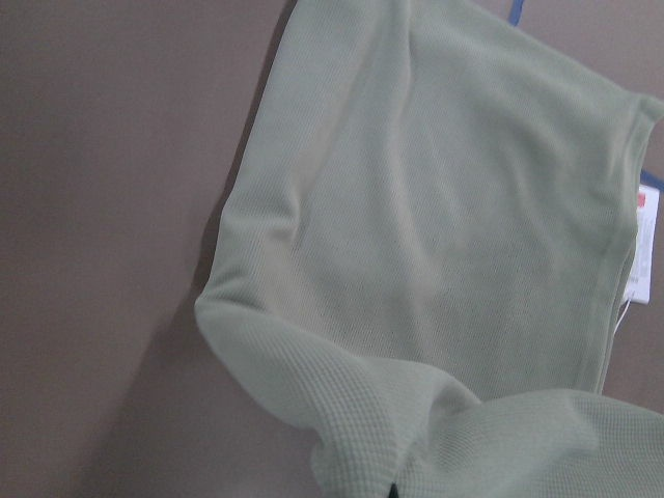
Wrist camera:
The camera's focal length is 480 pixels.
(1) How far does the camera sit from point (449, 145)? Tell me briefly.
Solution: The estimated depth of point (449, 145) from the camera is 37.0 cm.
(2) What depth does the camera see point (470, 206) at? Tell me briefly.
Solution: In camera coordinates, point (470, 206) has a depth of 37.1 cm.
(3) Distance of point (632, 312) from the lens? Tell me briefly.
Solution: From the lens, point (632, 312) is about 41.2 cm away.
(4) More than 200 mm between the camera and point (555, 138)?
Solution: yes
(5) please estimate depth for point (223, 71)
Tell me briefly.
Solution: From the lens, point (223, 71) is about 32.0 cm away.
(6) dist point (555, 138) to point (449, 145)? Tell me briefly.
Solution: Straight-line distance, point (555, 138) to point (449, 145): 10.3 cm.
